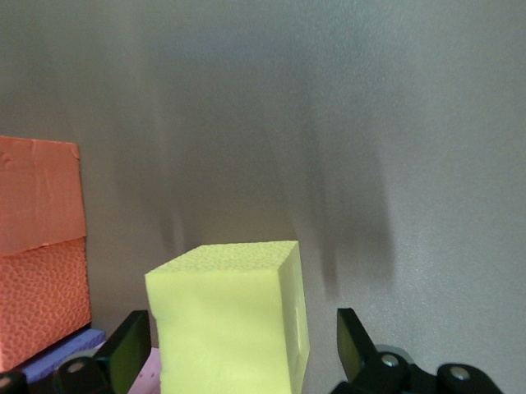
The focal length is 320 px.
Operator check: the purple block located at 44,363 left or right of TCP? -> left
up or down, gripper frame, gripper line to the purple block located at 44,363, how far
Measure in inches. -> down by 1.3
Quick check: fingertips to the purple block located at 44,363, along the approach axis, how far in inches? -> 0.3
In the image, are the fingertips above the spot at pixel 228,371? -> yes
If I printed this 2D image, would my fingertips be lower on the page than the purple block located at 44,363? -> no
